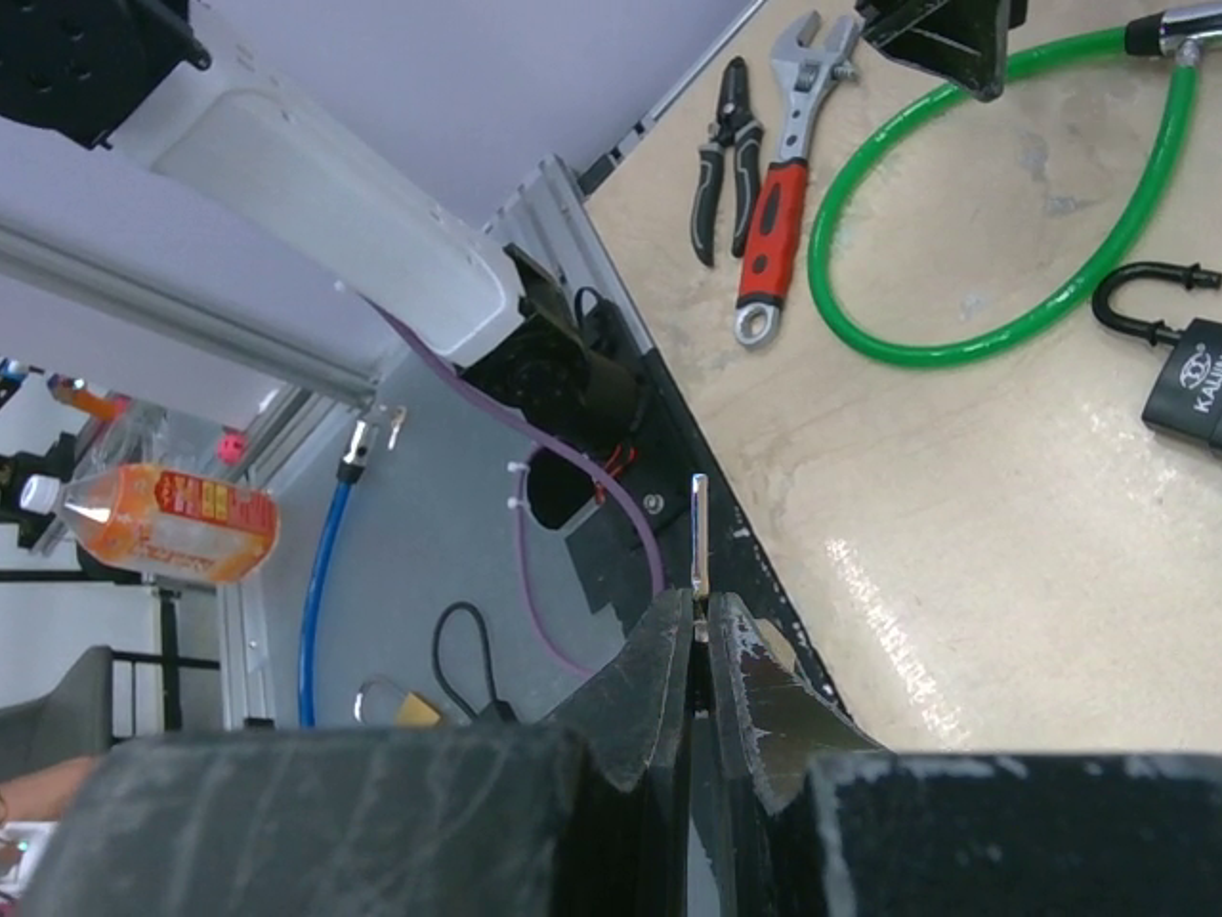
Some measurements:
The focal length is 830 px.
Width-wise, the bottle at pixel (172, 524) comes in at 98 millimeters.
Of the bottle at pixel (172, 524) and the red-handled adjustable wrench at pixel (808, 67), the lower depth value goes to the red-handled adjustable wrench.
